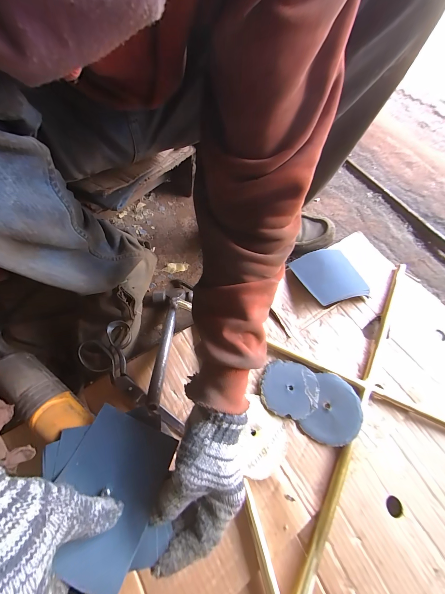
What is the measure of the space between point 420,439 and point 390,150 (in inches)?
36.20

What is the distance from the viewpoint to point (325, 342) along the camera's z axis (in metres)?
0.443

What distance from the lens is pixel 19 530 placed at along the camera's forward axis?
0.171 meters

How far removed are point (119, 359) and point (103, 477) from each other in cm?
16.9

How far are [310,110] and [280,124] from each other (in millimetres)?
24

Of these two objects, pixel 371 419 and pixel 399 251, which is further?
pixel 399 251

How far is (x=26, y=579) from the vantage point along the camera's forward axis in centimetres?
16.2

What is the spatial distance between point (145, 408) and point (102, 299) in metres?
0.203

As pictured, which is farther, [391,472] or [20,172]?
[391,472]

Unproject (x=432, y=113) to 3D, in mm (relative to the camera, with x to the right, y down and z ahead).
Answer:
(1140, -996, 1256)

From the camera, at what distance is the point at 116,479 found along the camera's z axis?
264mm

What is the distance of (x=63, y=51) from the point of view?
9.2 centimetres

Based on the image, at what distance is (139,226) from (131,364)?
1.198ft

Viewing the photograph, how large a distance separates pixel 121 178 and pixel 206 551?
0.544m

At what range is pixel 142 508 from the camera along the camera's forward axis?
0.245 meters

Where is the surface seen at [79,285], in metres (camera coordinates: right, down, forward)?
(-0.179, -0.015, 0.289)

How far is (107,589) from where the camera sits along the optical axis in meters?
0.211

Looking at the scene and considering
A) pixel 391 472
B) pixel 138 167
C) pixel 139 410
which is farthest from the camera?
pixel 138 167

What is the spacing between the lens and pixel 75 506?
20.5cm

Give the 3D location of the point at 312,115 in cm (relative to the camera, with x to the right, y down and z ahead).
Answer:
(6.8, -13.7, 17.5)

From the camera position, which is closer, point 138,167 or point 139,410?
point 139,410

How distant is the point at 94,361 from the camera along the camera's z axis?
38.2cm

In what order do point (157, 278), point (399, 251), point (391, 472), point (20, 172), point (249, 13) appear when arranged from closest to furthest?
point (249, 13) → point (20, 172) → point (391, 472) → point (157, 278) → point (399, 251)
